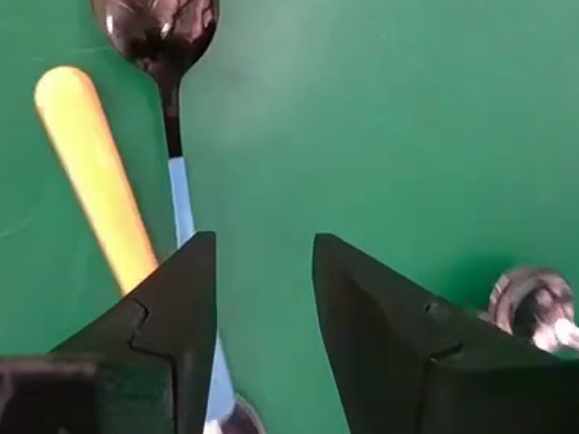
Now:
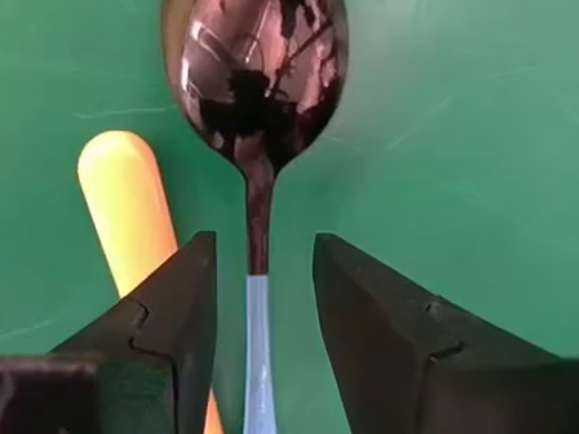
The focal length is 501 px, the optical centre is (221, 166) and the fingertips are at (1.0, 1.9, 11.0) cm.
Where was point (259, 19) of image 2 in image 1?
out of view
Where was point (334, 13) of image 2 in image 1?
out of view
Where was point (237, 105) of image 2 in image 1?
[149, 40]
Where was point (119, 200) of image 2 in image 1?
[68, 115]
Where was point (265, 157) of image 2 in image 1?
[170, 72]
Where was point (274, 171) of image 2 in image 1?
[177, 80]
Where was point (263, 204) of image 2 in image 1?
[173, 103]
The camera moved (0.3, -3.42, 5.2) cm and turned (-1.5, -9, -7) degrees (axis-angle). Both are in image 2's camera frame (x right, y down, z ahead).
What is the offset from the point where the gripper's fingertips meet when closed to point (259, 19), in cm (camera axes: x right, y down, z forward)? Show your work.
Same point in image 1: out of view, so can't triangulate
Depth: about 9.8 cm
Right of the camera = (x - centre x) * depth / focal length = (259 - 221) * 9.8 / 501 = 0.7 cm
Down from the camera = (y - centre y) * depth / focal length = (19 - 166) * 9.8 / 501 = -2.9 cm
From the fingertips = (right, down, depth) - fingertips = (0.7, -2.9, 9.8) - (1.0, 1.9, 11.0) = (-0.3, -4.8, -1.2) cm
Would the fingertips close on that exact spot? no
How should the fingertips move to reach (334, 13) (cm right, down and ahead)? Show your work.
Same point in image 1: out of view, so can't triangulate
Depth: about 10.2 cm
Right of the camera = (x - centre x) * depth / focal length = (334 - 221) * 10.2 / 501 = 2.3 cm
Down from the camera = (y - centre y) * depth / focal length = (13 - 166) * 10.2 / 501 = -3.1 cm
From the fingertips = (right, down, depth) - fingertips = (2.3, -3.1, 10.2) - (1.0, 1.9, 11.0) = (1.3, -5.0, -0.8) cm
Would the fingertips close on that exact spot? no
